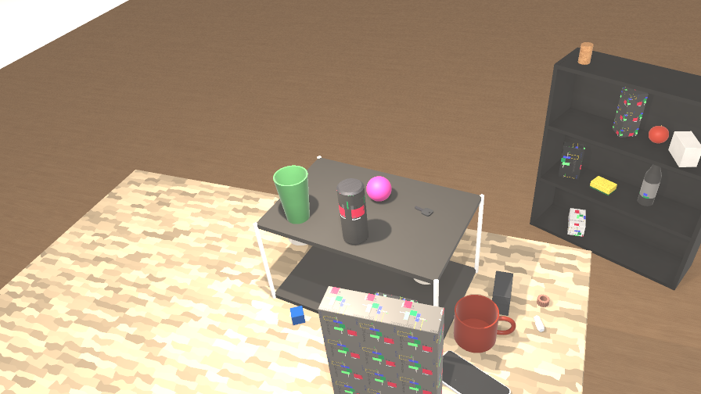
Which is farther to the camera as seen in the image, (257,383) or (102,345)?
(102,345)

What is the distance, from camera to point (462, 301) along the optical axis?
1175mm

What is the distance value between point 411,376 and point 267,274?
0.456 metres

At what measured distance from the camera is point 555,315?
1213mm

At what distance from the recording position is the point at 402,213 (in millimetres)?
1164

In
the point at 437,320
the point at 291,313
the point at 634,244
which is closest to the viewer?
the point at 437,320

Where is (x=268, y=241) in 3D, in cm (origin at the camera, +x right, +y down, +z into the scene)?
(-22.4, 12.1, 149.1)

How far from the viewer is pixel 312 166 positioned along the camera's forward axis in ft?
4.379

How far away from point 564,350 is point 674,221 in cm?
135.8

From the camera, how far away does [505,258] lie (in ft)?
4.470

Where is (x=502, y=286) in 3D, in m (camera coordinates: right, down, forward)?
(0.339, 0.200, 1.211)

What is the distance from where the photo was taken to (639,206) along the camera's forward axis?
7.431 ft

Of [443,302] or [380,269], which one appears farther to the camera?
[380,269]

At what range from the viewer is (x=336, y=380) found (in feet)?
3.435

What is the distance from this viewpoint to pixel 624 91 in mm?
2110

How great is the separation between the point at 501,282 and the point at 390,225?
29.9 cm

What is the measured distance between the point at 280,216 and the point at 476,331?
481 millimetres
